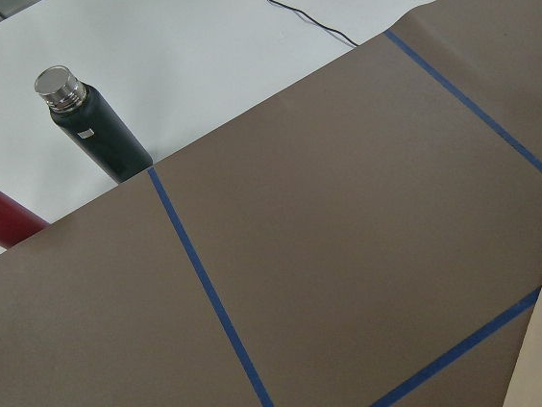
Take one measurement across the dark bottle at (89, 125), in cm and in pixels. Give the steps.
Real span: about 6.5 cm
Endpoints: (74, 140), (109, 106)
Apparent span = sqrt((109 - 74)^2 + (140 - 106)^2) = 49 px
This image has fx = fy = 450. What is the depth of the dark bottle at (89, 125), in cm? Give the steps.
Distance = focal length * real span / apparent span = 450 * 6.5 / 49 = 59.7 cm
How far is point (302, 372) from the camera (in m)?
0.46
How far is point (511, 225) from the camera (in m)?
0.49
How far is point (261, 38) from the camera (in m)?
0.86
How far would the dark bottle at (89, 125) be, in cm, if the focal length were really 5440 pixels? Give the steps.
Distance = focal length * real span / apparent span = 5440 * 6.5 / 49 = 721.6 cm
